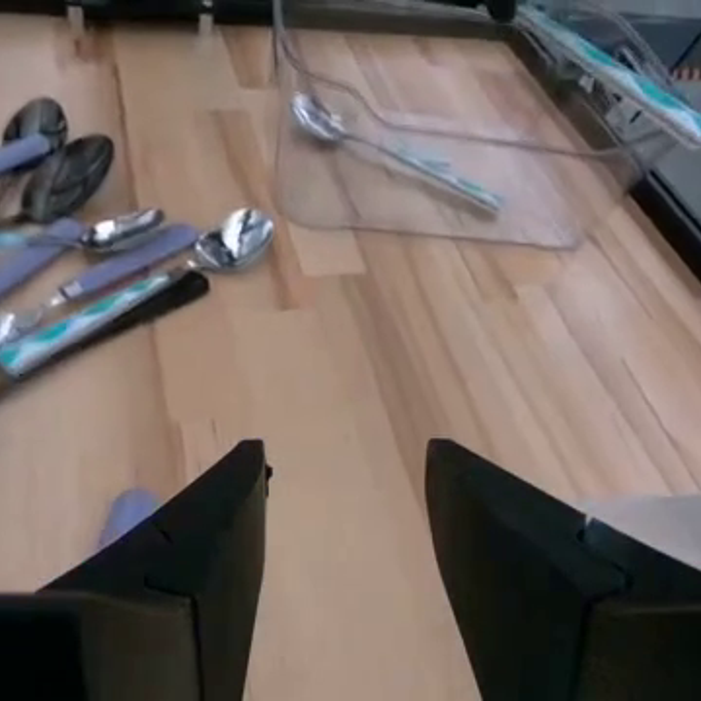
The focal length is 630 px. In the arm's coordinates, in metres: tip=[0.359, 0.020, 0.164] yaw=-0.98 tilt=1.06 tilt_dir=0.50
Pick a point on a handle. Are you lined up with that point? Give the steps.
Handle: pixel (30, 148)
Spot straight below the gripper: (246, 689)
Error right in the picture ~ -0.156 m
Error up in the picture ~ 0.296 m
Picture right, in the arm's axes = (cos(yaw), sin(yaw)) = (cos(-0.98), sin(-0.98)) = (0.557, -0.830)
Picture up, in the arm's axes = (-sin(yaw), cos(yaw)) = (0.830, 0.557)
Move = error right * picture right + error up * picture up = -0.156 * (0.557, -0.830) + 0.296 * (0.830, 0.557) = (0.159, 0.294) m
Goal = tip + move = (0.359, 0.020) + (0.159, 0.294) = (0.518, 0.314) m
Length of the move = sqrt(0.159**2 + 0.294**2) = 0.334 m
Lined up (within 0.02 m)? 0.334 >= 0.02, so no
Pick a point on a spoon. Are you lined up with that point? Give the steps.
Spoon: pixel (320, 123)
Spot straight below the gripper: (246, 689)
Error right in the picture ~ 0.031 m
Error up in the picture ~ 0.359 m
Picture right, in the arm's axes = (cos(yaw), sin(yaw)) = (cos(-0.98), sin(-0.98)) = (0.557, -0.830)
Picture up, in the arm's axes = (-sin(yaw), cos(yaw)) = (0.830, 0.557)
Move = error right * picture right + error up * picture up = 0.031 * (0.557, -0.830) + 0.359 * (0.830, 0.557) = (0.315, 0.174) m
Goal = tip + move = (0.359, 0.020) + (0.315, 0.174) = (0.674, 0.194) m
Length of the move = sqrt(0.315**2 + 0.174**2) = 0.360 m
Lined up (within 0.02 m)? 0.360 >= 0.02, so no
